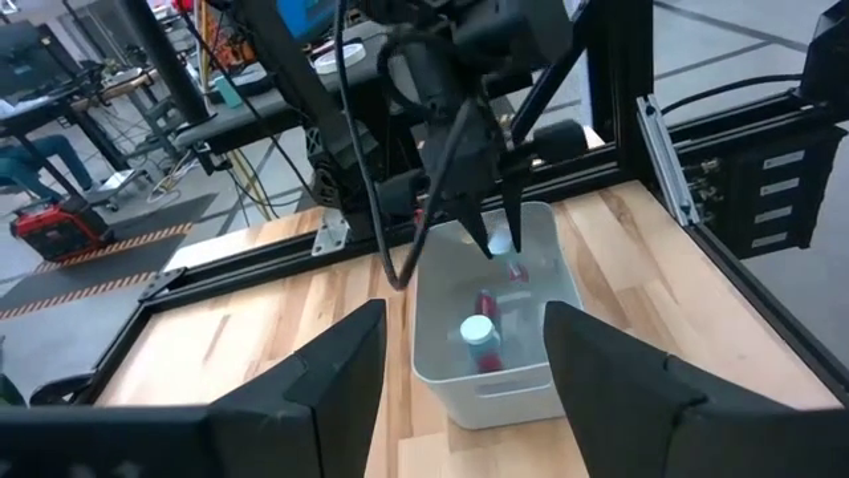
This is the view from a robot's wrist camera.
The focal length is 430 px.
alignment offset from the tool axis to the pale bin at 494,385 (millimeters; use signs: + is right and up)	36, -143
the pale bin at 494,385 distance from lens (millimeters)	303
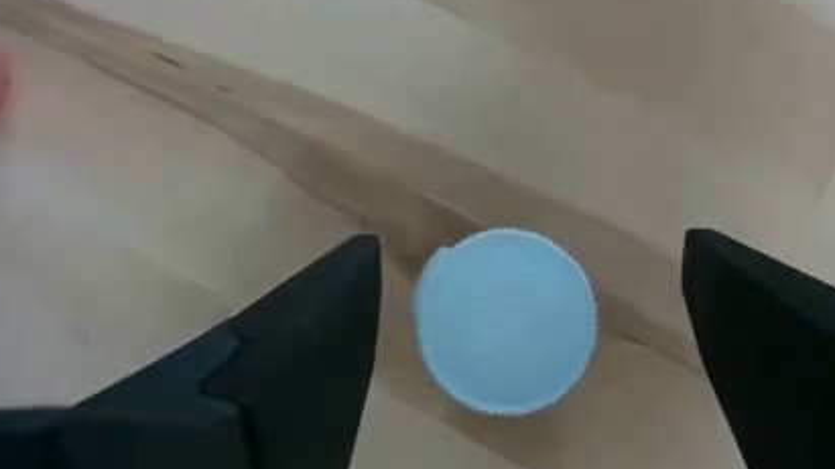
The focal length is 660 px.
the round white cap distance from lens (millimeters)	92
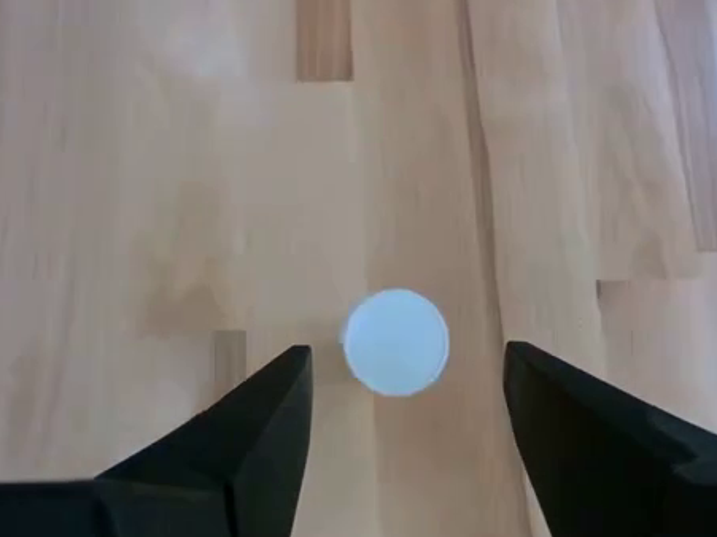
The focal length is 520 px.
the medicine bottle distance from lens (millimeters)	129
